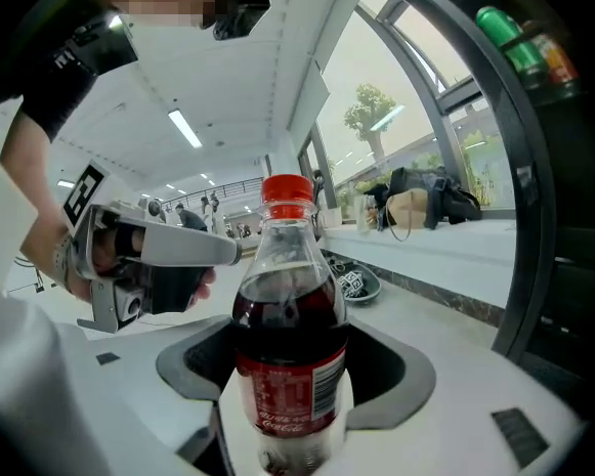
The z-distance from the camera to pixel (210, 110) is 201 cm.
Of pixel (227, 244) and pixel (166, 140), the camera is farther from pixel (166, 140).
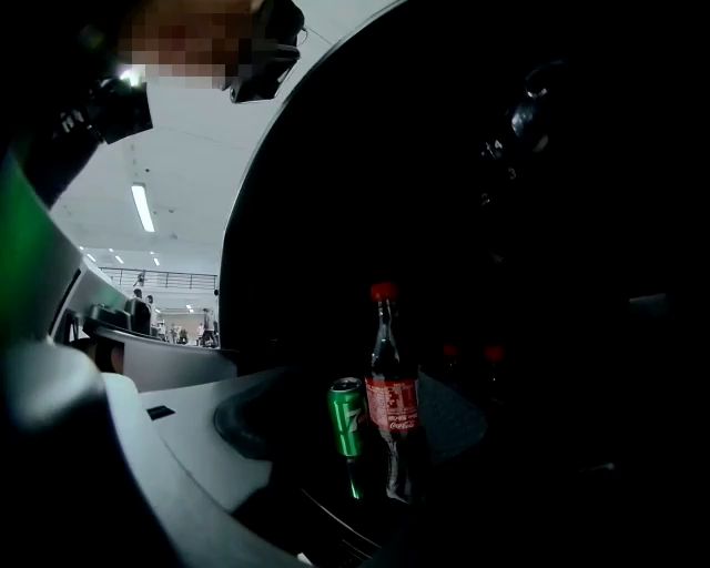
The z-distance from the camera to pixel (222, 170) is 156 cm.
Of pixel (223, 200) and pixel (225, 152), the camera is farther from pixel (223, 200).
